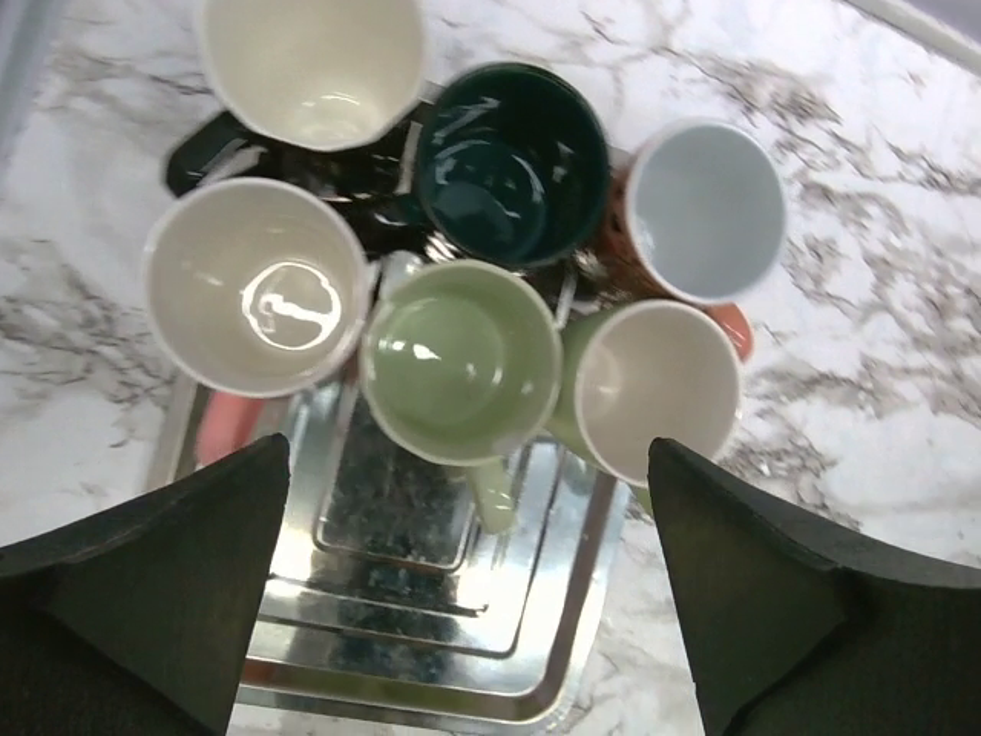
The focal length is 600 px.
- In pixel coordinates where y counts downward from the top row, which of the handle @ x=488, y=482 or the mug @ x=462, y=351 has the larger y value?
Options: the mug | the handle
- the handle
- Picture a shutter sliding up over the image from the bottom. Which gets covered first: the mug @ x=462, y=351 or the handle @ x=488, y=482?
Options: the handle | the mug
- the handle
